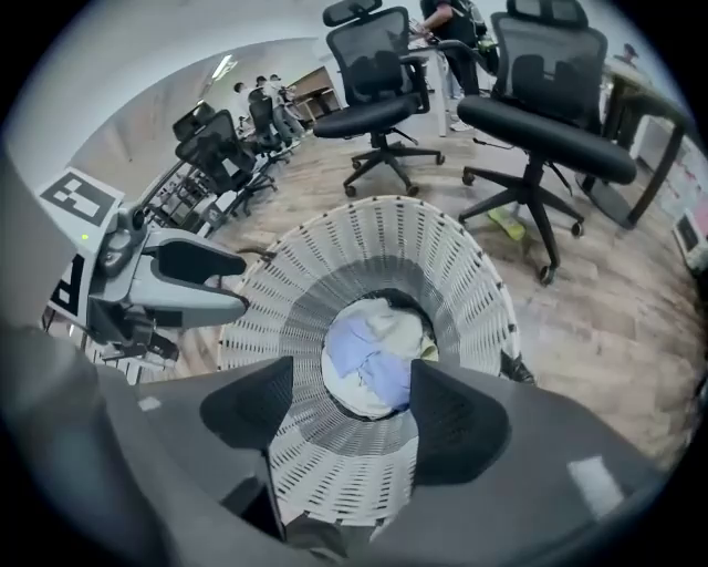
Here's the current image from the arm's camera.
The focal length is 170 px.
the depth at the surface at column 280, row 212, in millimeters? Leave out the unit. 1244
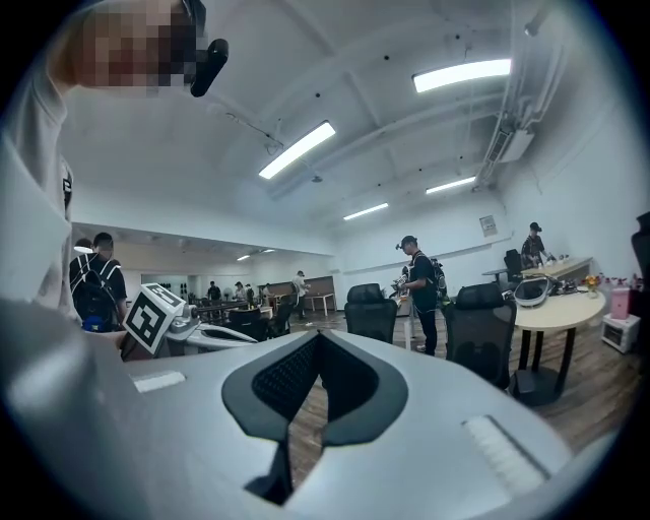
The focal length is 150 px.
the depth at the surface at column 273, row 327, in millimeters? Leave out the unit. 2508
